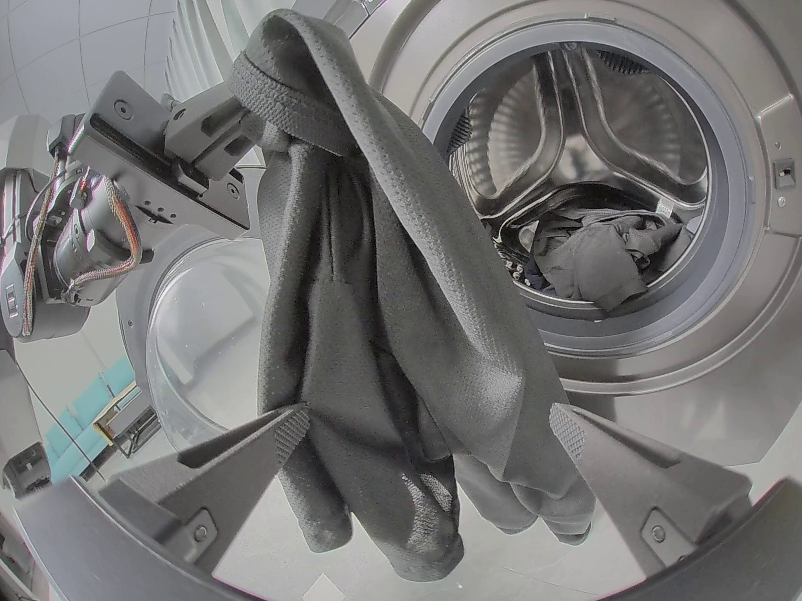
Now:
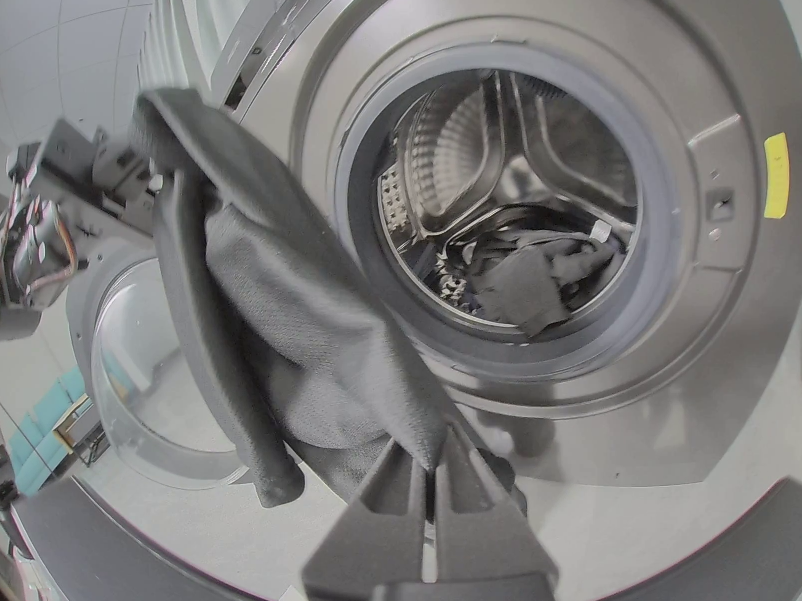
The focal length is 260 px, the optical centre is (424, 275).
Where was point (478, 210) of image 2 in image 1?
[535, 191]
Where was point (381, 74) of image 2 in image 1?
[467, 47]
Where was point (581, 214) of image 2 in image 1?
[639, 192]
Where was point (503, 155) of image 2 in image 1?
[562, 135]
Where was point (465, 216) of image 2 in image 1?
[521, 198]
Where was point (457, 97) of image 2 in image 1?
[508, 81]
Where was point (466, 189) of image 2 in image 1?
[525, 170]
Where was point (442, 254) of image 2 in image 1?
[497, 238]
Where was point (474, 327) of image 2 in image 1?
[548, 305]
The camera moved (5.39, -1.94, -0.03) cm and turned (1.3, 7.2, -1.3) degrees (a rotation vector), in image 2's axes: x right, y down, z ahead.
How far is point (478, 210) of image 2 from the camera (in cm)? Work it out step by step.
Same point in image 1: (535, 191)
Lens distortion: too large to triangulate
Estimated depth ≈ 50.0 cm
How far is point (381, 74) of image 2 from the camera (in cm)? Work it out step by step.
Same point in image 1: (467, 47)
Lens distortion: too large to triangulate
Estimated depth ≈ 18.2 cm
